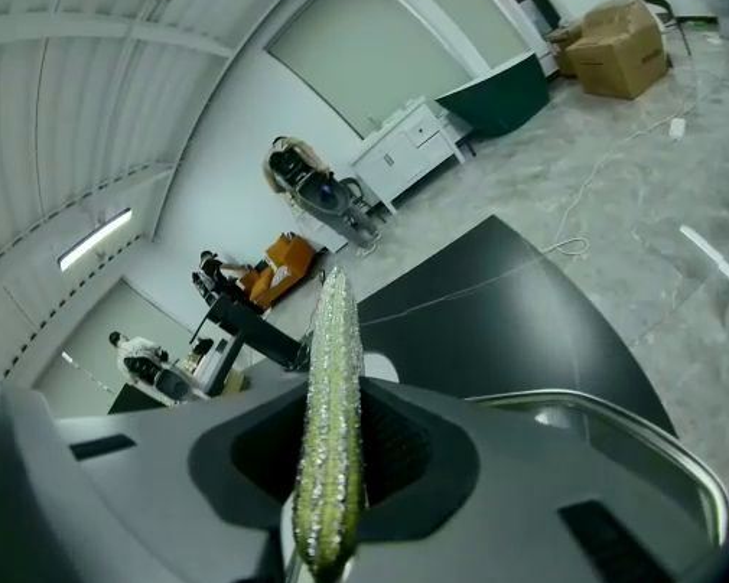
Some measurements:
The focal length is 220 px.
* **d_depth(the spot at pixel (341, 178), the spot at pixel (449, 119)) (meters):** 0.72
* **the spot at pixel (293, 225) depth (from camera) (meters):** 3.15
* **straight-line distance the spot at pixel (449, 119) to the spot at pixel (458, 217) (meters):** 1.41
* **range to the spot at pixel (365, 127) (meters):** 2.31
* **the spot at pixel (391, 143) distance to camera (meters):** 1.98
